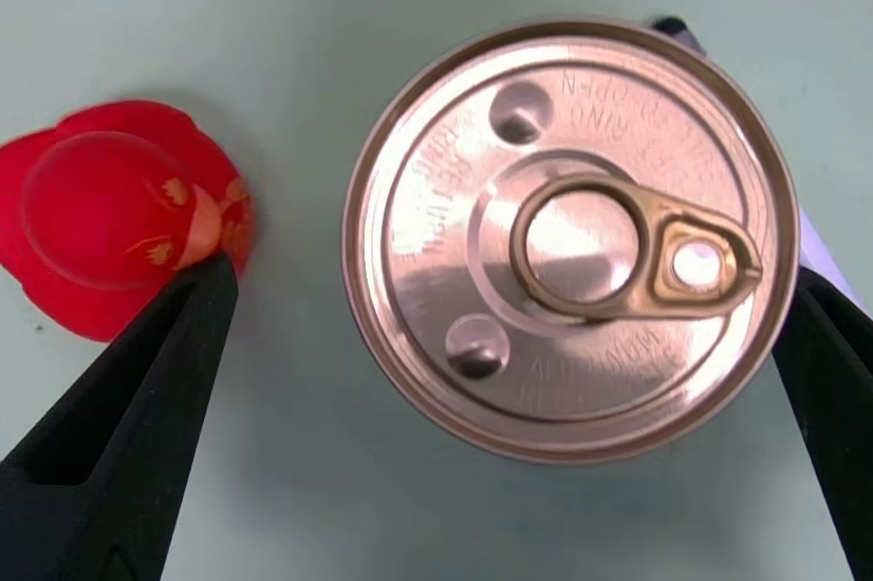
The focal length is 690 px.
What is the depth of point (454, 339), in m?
0.106
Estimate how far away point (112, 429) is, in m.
0.085
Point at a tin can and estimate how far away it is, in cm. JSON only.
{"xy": [572, 241], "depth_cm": 10.4}
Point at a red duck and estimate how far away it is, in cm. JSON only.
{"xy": [105, 213], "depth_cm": 10.6}
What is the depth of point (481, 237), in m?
0.106
